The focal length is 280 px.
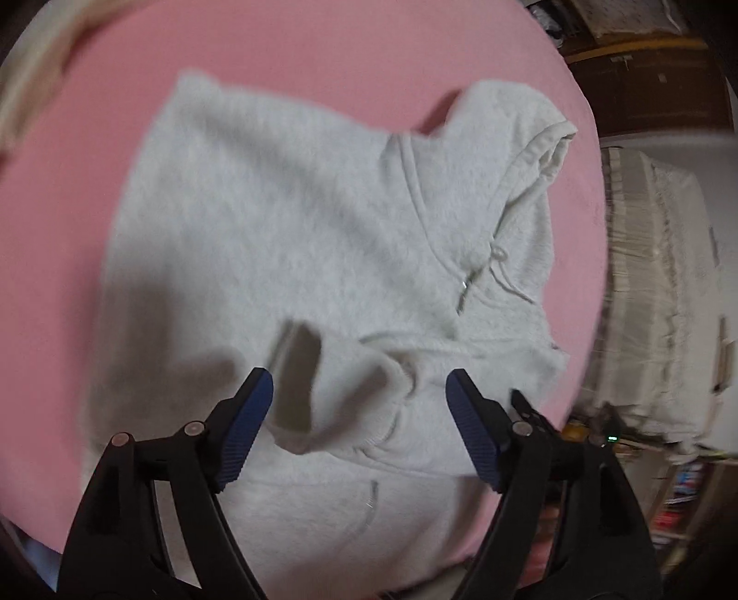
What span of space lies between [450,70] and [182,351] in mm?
395

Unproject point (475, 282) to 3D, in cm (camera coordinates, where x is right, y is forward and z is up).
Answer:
(10.1, 24.8, 1.9)

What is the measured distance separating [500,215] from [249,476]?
332 millimetres

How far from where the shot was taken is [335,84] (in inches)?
7.21

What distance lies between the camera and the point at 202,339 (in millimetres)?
161

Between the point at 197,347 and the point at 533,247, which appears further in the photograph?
the point at 533,247

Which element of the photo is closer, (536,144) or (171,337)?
(171,337)

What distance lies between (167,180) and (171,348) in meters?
0.109

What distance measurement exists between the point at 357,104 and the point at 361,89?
2.0 centimetres

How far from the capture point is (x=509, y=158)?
253mm

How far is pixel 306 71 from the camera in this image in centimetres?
17.0

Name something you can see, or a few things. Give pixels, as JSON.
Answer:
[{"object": "hoodie", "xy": [285, 221]}, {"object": "sleeve cuff", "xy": [323, 382]}]

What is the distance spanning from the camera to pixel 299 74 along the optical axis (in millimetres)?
168

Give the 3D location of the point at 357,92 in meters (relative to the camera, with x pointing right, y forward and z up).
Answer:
(-0.007, 0.193, 0.180)

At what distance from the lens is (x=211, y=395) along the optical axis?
16.4 centimetres

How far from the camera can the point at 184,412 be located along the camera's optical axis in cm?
15.5

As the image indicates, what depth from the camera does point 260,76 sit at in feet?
0.502
